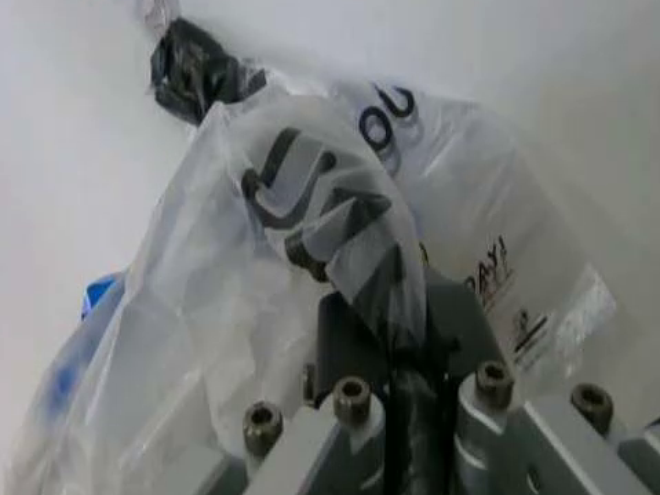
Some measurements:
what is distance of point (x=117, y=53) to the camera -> 400mm
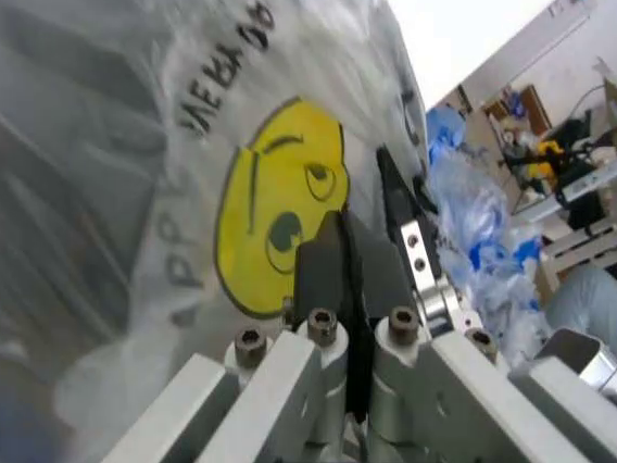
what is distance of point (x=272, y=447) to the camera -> 64mm
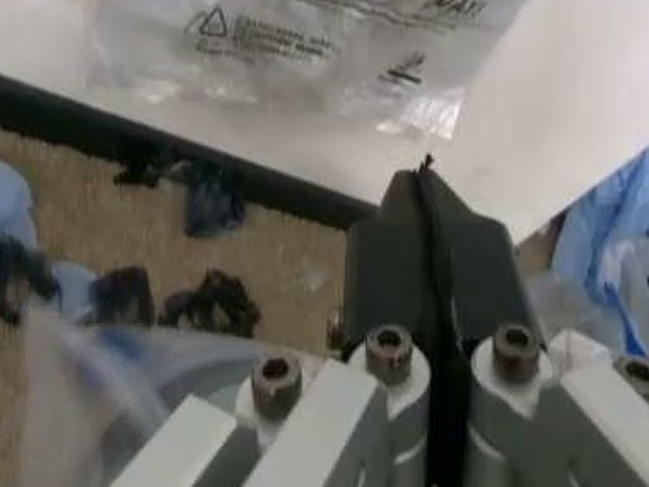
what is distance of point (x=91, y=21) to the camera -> 343mm
